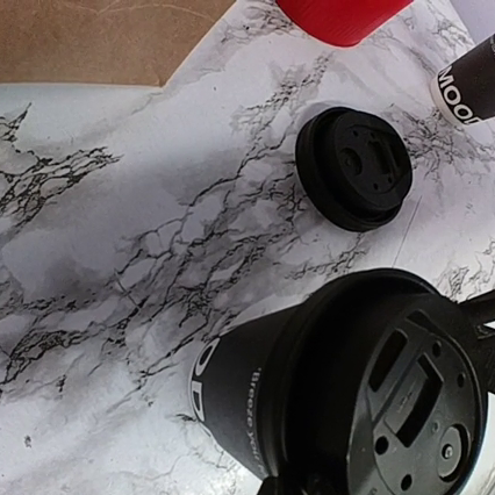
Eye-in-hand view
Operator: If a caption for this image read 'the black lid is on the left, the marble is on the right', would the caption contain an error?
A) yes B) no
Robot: A) yes
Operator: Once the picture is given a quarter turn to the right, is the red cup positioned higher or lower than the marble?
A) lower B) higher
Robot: A) lower
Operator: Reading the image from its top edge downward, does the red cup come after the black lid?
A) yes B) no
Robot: B) no
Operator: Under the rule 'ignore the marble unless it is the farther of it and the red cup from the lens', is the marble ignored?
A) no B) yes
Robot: B) yes
